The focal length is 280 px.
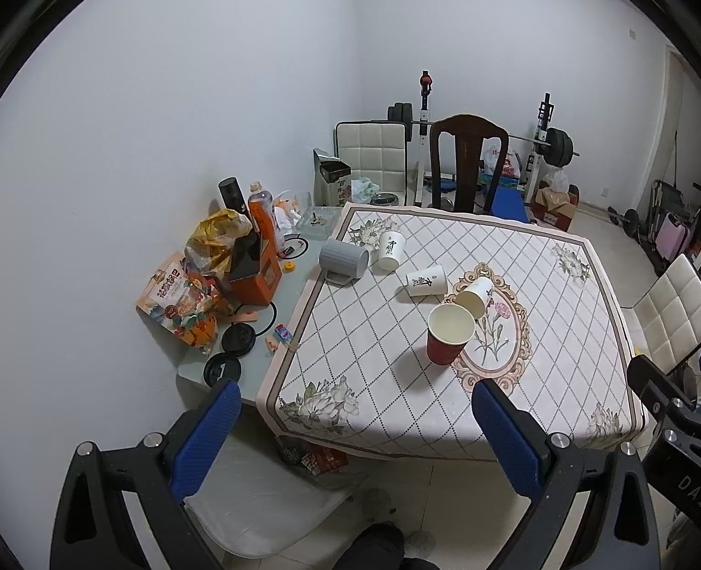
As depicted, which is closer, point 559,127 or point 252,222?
point 252,222

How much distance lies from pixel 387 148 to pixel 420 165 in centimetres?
91.8

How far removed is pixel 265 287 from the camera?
2.227 feet

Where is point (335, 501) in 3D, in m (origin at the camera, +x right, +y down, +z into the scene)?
(-0.040, 0.546, 0.564)

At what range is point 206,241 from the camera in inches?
24.89

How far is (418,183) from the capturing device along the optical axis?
7.770 ft

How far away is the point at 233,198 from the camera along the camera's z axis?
677 mm

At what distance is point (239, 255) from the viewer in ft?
2.124

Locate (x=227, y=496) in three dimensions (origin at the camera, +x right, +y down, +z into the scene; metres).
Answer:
(-0.292, 0.489, 0.478)

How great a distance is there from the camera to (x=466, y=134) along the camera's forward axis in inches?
47.84

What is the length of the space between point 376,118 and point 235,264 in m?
2.190

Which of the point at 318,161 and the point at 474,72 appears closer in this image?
the point at 318,161

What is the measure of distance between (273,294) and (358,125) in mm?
1208

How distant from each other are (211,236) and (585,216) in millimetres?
3197

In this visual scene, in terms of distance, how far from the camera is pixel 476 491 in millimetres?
849

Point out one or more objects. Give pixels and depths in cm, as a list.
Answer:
- orange box (256, 271): 59.8 cm
- red paper cup (449, 335): 47.2 cm
- grey mug (343, 260): 68.7 cm
- patterned tablecloth (560, 354): 51.1 cm

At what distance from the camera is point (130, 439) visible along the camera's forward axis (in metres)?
0.428

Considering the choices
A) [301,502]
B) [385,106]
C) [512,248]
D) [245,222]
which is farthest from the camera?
[385,106]
